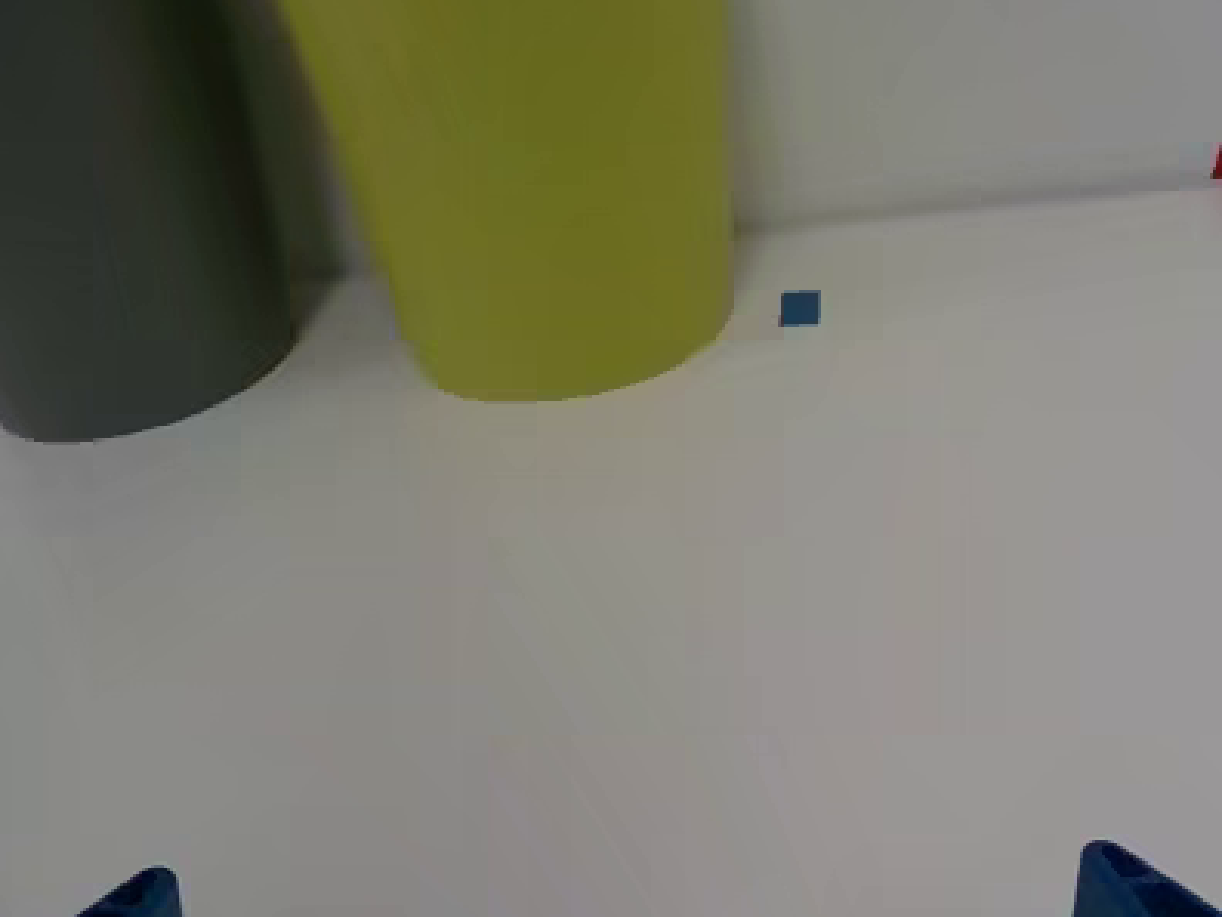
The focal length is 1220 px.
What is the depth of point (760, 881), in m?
0.304
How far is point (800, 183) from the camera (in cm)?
65.4
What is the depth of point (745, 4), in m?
0.597
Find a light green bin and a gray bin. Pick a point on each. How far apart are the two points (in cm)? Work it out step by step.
Light green bin: pixel (526, 75), depth ≈ 44.7 cm
Gray bin: pixel (78, 137), depth ≈ 48.9 cm
Gap across the image ≈ 18.6 cm
Depth gap = 48.9 - 44.7 = 4.2 cm
Distance = √(gap across the image² + depth gap²) = √(18.6² + 4.2²) = 19.1 cm
